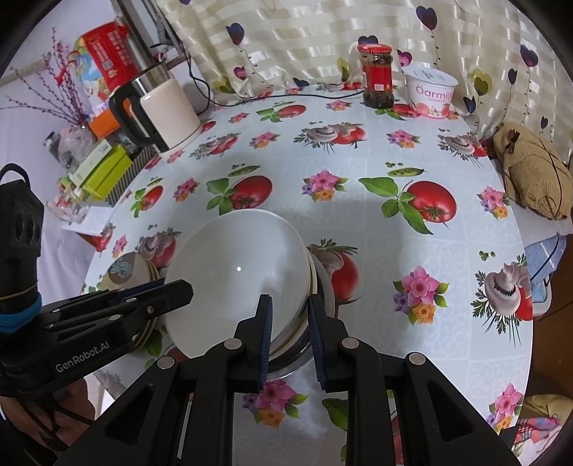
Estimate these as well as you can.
- distance camera point (x=311, y=117)
Use inches. Tell me briefly.
- Somewhere near 15.0 in.
- Looking at this photo, what's the depth of point (x=326, y=331), in inches? Tell me briefly.
- Maybe 3.4 in.
- How far away from the viewer does point (x=98, y=198) sit, in inches? Tell me briefly.
- Looks like 17.6 in.
- Give an estimate of the distance between point (x=224, y=114) and point (x=98, y=198). Use inches. Tell me briefly.
- 16.9 in
- Give me the direct distance from point (x=212, y=236) to point (x=159, y=221). Use inches. Tell me briefly.
- It's about 9.3 in.
